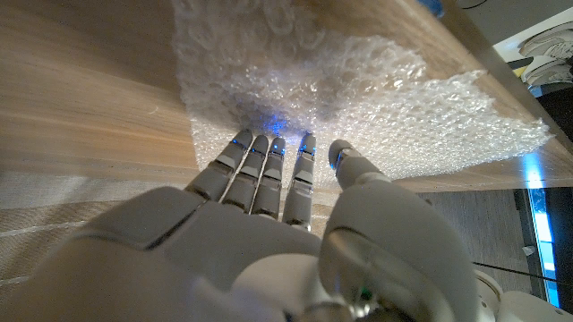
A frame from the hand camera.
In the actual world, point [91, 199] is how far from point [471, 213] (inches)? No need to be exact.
92 inches
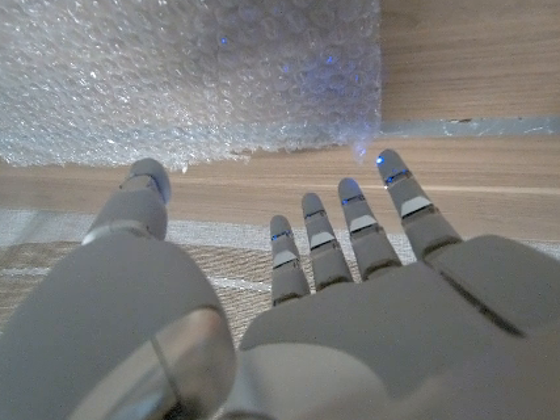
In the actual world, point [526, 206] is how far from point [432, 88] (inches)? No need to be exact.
8 inches
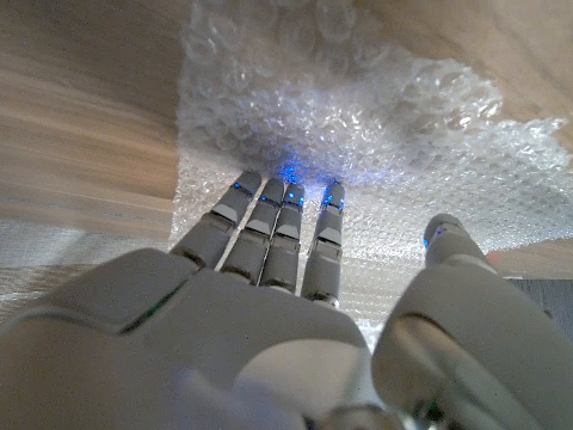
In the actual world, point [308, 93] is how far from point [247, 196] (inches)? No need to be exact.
2 inches
